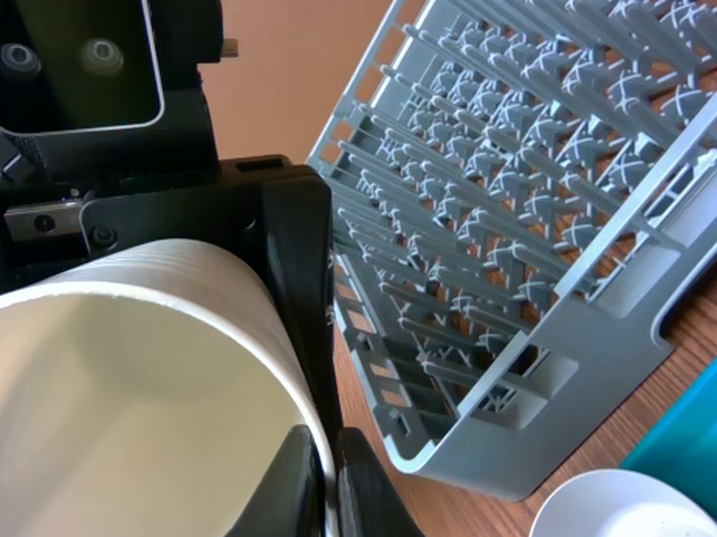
* **pixel [443, 191] depth from viewpoint (mm):** 564
* **pixel [417, 516] z distance from camera (mm):** 458
* **pixel [293, 171] depth from viewpoint (mm):** 148
* **sensor-to-pixel [373, 392] distance (mm):** 405
* **pixel [610, 361] distance from viewpoint (mm):** 320
* **pixel [81, 461] compared to pixel [347, 245], nearer:** pixel [81, 461]
